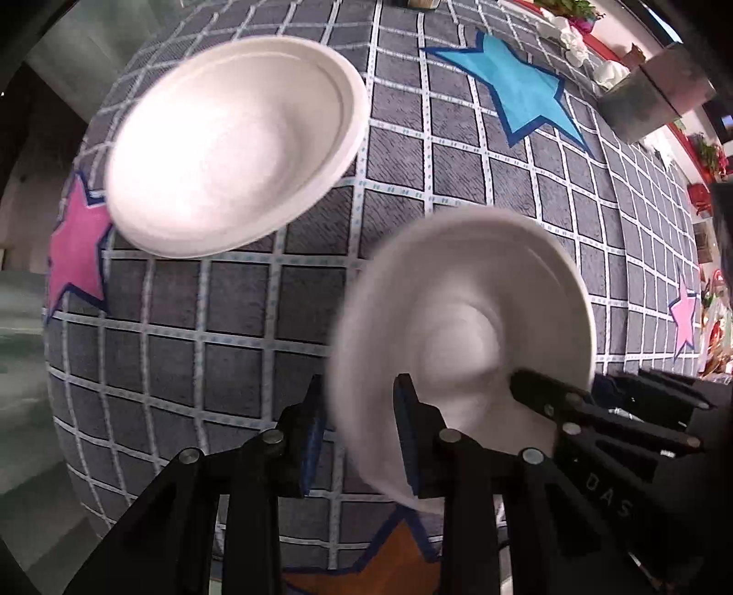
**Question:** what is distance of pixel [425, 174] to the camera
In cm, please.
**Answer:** 18.0

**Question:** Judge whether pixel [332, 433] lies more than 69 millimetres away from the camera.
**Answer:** Yes

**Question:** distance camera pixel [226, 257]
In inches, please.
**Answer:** 6.3

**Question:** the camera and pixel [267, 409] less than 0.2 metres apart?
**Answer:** Yes

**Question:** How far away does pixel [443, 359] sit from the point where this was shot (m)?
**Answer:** 0.161

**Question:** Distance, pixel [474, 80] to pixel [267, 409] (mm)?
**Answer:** 316

